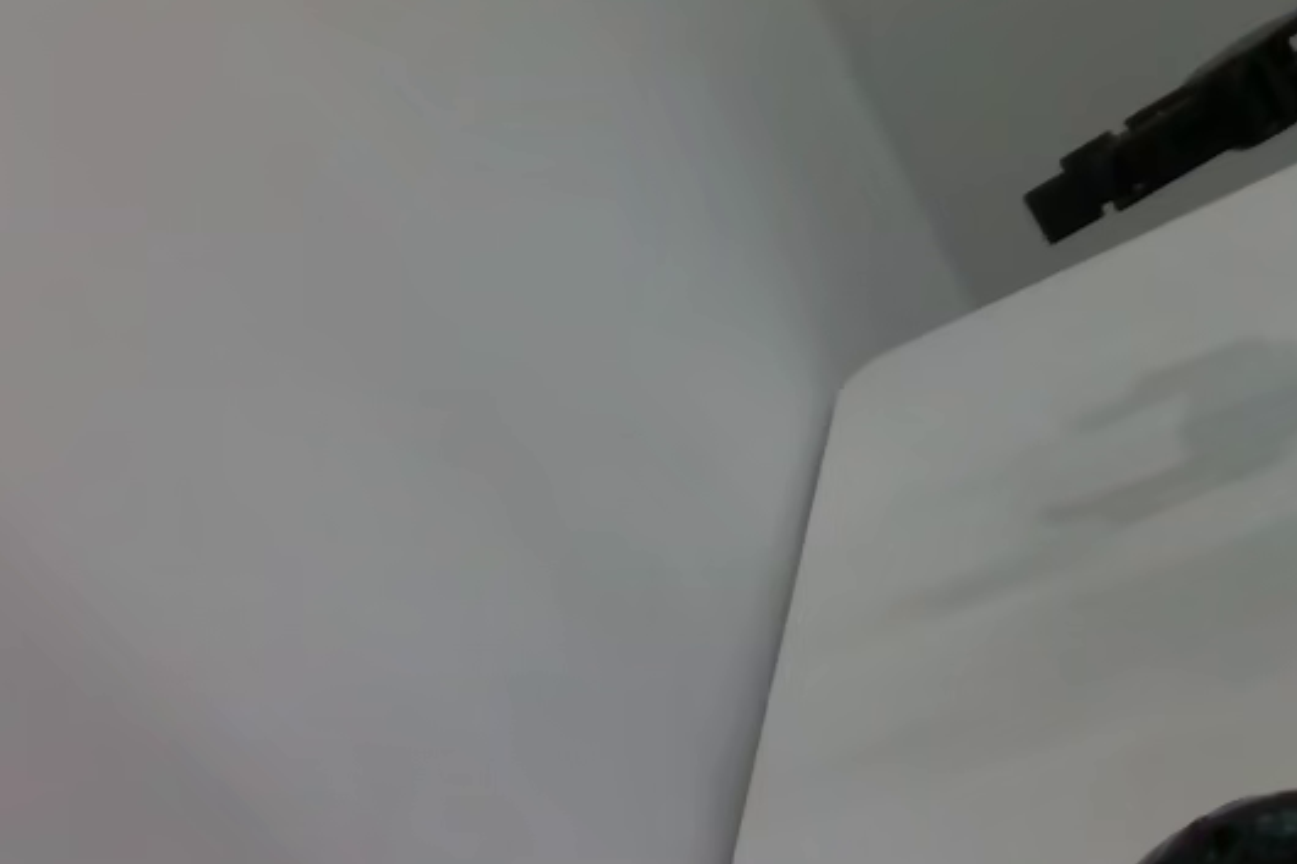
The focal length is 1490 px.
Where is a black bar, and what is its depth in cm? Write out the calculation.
Pixel: (1205, 118)
Edge pixels: (1205, 69), (1252, 147)
Span in pixels = √((1252 − 1205)² + (147 − 69)²) = 91 px
True span ≈ 2.8 cm
Depth = focal length × true span / span in pixels = 1490 × 2.8 / 91 = 45.8 cm
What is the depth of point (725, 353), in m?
0.736
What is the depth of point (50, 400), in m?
0.369
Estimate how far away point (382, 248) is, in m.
0.515
